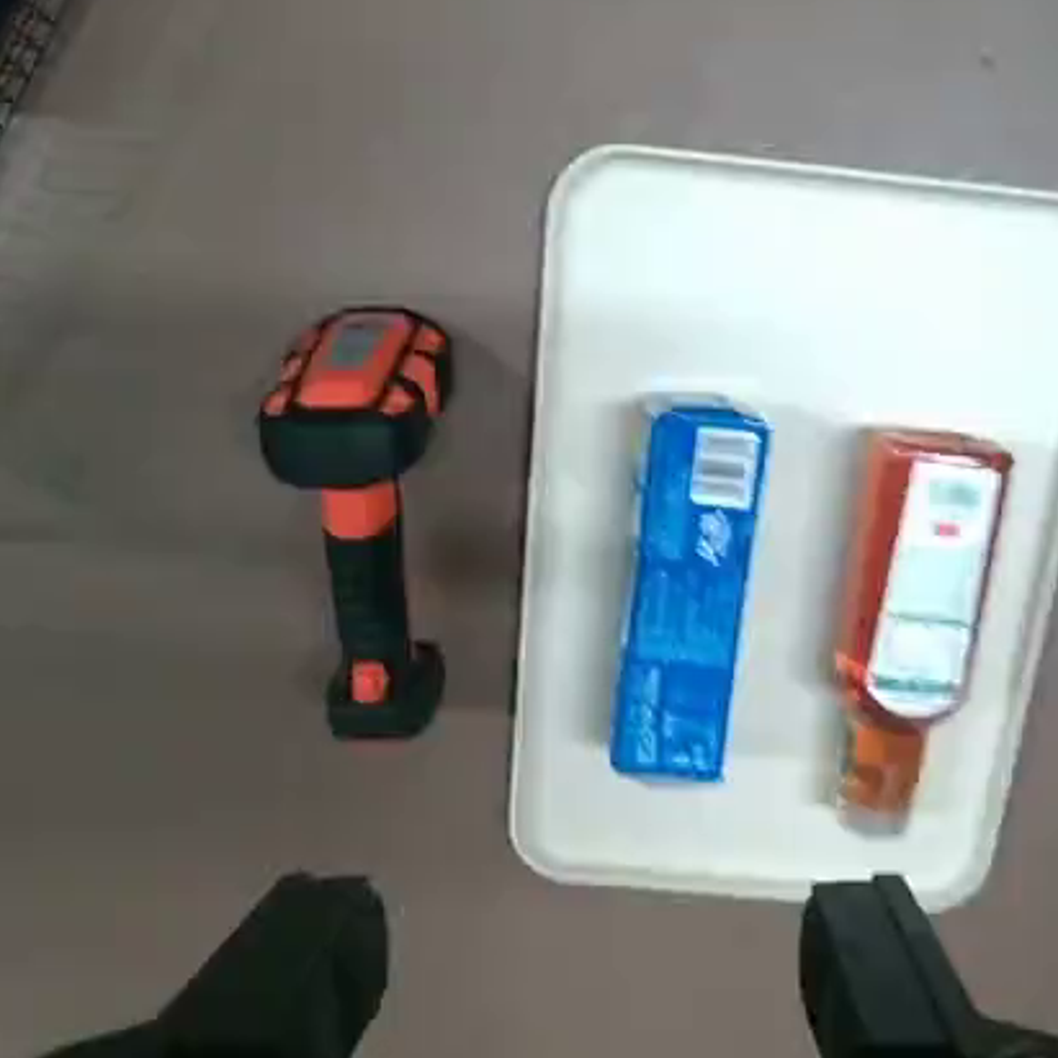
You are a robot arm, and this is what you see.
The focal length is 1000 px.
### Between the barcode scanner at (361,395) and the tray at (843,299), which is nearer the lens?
The nearer one is the barcode scanner.

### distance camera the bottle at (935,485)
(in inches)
About 17.0 inches.

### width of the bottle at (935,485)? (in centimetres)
6.2 centimetres, roughly.

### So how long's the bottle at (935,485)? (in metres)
It's about 0.201 metres long.

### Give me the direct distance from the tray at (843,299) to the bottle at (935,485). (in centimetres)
The distance is about 10.3 centimetres.

